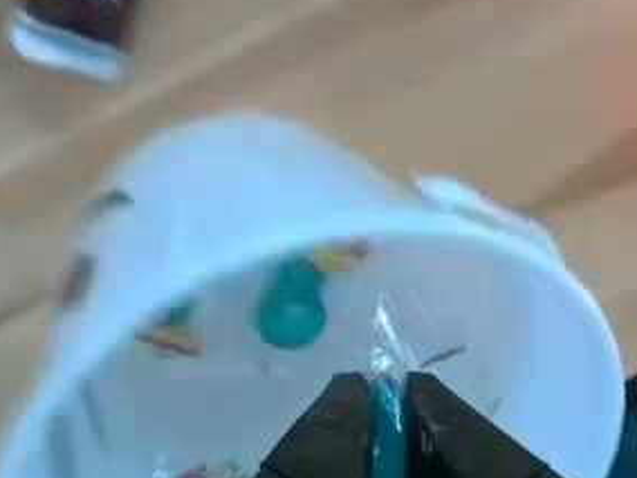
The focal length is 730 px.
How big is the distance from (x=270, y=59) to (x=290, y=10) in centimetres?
1.6

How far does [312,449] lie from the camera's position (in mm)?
77

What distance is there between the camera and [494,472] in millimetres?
72

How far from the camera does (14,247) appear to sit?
23.8cm

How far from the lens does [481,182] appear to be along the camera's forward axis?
0.278 m

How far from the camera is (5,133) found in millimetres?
221

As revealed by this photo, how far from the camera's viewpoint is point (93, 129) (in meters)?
0.228

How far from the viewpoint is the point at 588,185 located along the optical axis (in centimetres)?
29.4

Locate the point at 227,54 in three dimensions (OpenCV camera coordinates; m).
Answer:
(-0.028, -0.057, 0.229)

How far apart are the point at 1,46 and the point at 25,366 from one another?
0.115m

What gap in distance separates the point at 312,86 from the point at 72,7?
0.077 metres

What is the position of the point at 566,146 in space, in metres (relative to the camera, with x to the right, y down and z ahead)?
(0.095, -0.035, 0.282)

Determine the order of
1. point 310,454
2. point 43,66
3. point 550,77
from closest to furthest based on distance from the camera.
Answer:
point 310,454 < point 43,66 < point 550,77

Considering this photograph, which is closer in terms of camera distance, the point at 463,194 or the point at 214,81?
the point at 214,81

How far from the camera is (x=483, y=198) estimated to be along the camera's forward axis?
11.09 inches

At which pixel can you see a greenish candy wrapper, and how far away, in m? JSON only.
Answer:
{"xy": [377, 416], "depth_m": 0.091}

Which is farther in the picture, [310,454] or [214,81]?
[214,81]

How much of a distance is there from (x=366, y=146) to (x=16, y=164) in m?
0.115
